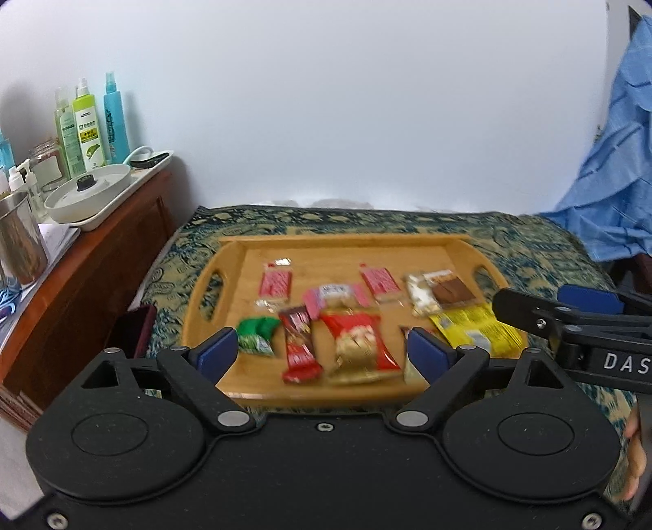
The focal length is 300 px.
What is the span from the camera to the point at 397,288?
36.2cm

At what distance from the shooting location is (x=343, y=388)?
242 mm

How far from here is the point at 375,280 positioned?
372 mm

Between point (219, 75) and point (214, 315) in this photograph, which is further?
point (219, 75)

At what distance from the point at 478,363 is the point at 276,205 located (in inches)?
22.56

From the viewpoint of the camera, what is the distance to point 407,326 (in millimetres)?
306

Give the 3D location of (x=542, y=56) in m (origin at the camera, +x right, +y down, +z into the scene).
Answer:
(0.475, -0.438, 0.421)

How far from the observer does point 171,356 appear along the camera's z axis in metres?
0.087

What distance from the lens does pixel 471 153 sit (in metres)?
0.573

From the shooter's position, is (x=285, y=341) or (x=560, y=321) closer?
(x=560, y=321)

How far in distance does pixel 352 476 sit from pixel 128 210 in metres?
0.461

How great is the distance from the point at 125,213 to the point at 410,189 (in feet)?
1.784

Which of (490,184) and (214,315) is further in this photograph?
(490,184)

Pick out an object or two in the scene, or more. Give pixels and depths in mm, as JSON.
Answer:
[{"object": "brown packet", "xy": [450, 290], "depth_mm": 343}, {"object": "wooden tray", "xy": [228, 261], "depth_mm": 393}]

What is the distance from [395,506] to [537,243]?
24.16 inches

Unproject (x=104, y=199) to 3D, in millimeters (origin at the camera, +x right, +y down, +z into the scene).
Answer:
(-315, -83, 347)

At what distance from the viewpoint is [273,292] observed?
0.358 metres

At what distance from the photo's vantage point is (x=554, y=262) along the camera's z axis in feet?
1.428
